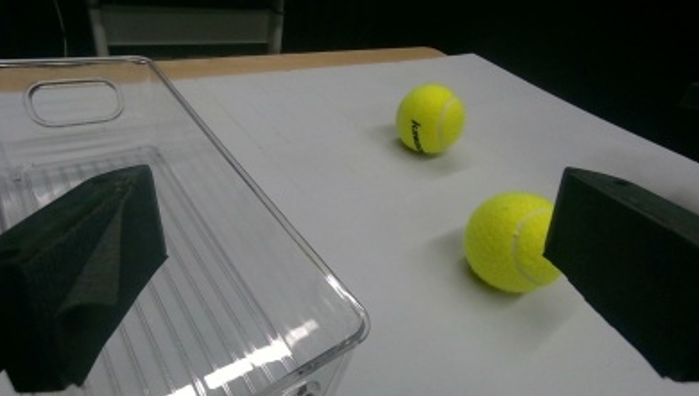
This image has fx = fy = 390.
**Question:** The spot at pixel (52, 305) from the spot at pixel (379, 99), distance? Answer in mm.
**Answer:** Estimated: 469 millimeters.

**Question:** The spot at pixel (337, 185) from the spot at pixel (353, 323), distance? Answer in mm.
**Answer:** Estimated: 195 millimeters.

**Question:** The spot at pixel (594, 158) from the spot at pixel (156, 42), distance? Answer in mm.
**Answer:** Estimated: 1560 millimeters.

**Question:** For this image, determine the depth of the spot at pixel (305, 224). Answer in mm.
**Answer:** Around 283 millimeters.

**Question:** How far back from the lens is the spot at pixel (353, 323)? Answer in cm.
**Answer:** Maybe 14.4 centimeters.

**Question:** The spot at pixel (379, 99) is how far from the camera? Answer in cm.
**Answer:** It's 49.5 centimeters away.

